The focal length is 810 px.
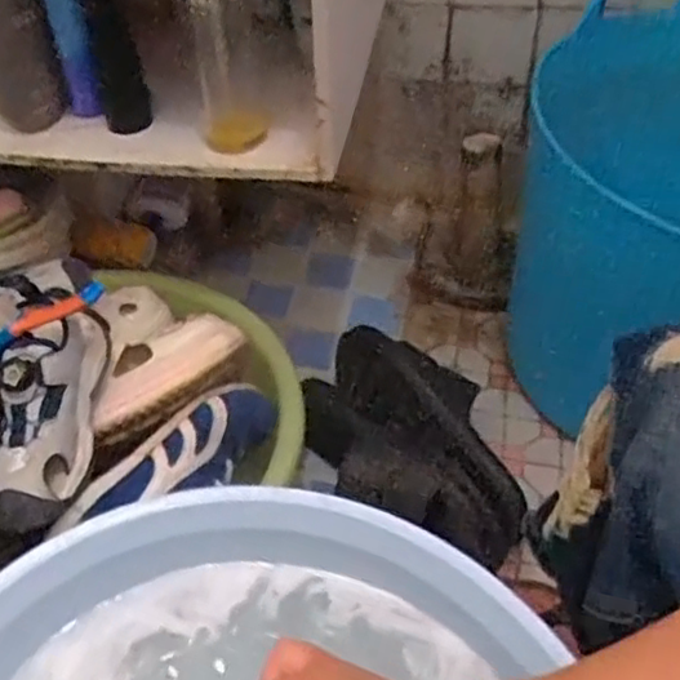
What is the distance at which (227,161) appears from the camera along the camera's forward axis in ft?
2.347

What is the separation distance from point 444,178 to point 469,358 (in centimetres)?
31.5

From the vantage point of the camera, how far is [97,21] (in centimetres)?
70.5

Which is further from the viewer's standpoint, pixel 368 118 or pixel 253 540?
pixel 368 118

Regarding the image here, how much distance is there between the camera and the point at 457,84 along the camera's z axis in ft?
3.600

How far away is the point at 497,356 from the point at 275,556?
600mm

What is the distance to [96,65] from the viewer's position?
744mm

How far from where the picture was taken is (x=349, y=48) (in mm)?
1158

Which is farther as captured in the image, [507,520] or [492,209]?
[492,209]

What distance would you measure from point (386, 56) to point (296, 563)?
767 mm

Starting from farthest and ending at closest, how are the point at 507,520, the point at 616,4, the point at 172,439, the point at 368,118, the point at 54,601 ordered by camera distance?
the point at 368,118 > the point at 616,4 > the point at 507,520 > the point at 172,439 > the point at 54,601

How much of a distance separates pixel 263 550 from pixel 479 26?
82.1 centimetres

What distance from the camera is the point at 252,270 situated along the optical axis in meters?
1.150

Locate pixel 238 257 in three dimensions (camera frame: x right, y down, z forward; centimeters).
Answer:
(-14.8, -12.0, 115.3)

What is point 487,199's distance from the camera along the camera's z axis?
119.9 centimetres

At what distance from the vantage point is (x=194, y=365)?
2.374ft

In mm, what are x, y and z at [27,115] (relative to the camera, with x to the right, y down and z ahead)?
(-322, -231, 792)

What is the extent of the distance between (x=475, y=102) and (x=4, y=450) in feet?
2.605

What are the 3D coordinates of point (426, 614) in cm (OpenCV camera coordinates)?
(4.9, 16.0, 49.4)

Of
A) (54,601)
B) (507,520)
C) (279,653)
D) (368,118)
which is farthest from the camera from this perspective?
(368,118)

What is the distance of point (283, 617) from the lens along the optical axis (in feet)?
1.634

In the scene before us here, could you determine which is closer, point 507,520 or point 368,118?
point 507,520

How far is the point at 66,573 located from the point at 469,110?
872mm
